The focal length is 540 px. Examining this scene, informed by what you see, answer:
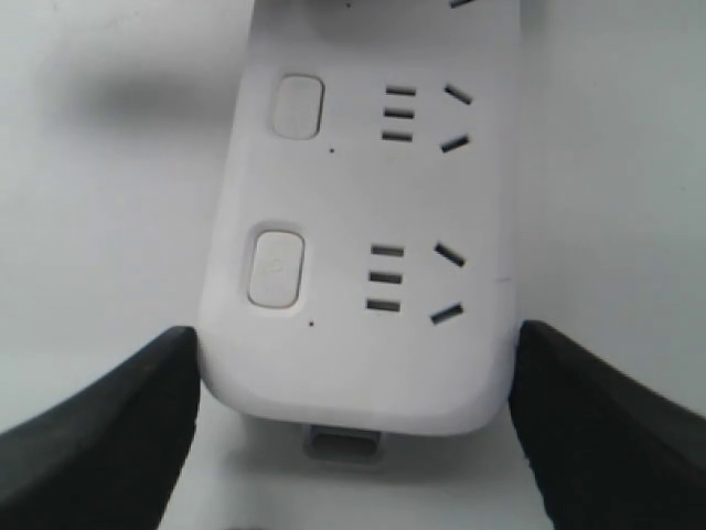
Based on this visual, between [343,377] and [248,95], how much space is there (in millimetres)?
64

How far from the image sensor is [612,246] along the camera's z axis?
6.04 inches

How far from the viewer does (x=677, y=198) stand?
0.519ft

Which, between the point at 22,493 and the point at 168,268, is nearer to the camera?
the point at 22,493

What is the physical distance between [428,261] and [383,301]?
0.012 m

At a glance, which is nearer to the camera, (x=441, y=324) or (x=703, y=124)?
(x=441, y=324)

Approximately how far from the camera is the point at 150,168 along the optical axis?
0.512 feet

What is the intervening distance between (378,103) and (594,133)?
81mm

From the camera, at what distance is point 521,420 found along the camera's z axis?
0.114 metres

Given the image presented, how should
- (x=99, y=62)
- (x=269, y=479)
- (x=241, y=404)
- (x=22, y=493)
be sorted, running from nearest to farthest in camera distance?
(x=22, y=493) < (x=241, y=404) < (x=269, y=479) < (x=99, y=62)

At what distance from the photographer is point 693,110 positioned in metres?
0.167

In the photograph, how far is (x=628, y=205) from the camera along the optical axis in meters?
0.157

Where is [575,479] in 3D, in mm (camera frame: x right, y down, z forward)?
(37, 40, 92)

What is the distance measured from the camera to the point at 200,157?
0.157m

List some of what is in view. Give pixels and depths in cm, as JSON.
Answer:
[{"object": "end switch", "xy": [276, 267], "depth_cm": 10.8}, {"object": "power strip", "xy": [364, 221], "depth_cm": 11.0}]

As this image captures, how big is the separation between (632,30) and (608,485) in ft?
0.490

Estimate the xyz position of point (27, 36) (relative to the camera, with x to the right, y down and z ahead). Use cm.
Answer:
(-9.9, -6.2, 16.7)

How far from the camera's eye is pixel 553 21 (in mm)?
175
